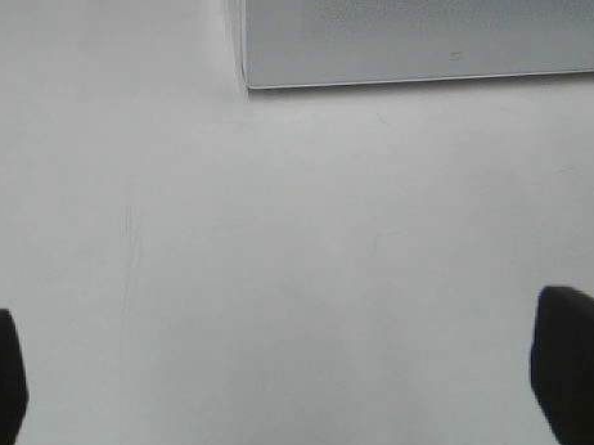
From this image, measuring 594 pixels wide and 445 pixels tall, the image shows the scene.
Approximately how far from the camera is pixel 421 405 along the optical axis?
383mm

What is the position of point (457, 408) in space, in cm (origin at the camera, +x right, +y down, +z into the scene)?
(9.4, 10.9, 38.3)

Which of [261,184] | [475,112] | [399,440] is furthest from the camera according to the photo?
[475,112]

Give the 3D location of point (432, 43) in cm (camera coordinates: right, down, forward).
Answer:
(11.1, -14.7, 51.5)

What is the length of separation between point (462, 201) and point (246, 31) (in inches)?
8.29

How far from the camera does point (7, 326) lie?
11.4 cm

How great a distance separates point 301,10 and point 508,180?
0.206 m

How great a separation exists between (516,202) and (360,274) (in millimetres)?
139

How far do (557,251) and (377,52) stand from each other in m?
0.206

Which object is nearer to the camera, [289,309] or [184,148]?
[289,309]

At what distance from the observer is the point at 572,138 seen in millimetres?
526

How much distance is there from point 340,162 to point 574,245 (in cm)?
17.8

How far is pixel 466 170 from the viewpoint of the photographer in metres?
0.500

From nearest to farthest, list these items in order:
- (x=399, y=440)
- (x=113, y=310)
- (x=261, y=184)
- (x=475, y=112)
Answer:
(x=399, y=440) → (x=113, y=310) → (x=261, y=184) → (x=475, y=112)

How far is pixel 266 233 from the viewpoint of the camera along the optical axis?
17.89 inches

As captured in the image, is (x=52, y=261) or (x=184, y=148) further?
(x=184, y=148)

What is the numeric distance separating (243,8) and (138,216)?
17.6 centimetres

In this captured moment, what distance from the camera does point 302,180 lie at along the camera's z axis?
0.487 meters

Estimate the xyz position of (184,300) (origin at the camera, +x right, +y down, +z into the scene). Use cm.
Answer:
(-7.4, 5.1, 41.9)

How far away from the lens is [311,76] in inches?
20.69

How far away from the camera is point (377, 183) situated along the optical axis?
0.488 meters

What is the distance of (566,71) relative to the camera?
562 millimetres

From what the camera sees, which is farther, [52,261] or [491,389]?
[52,261]
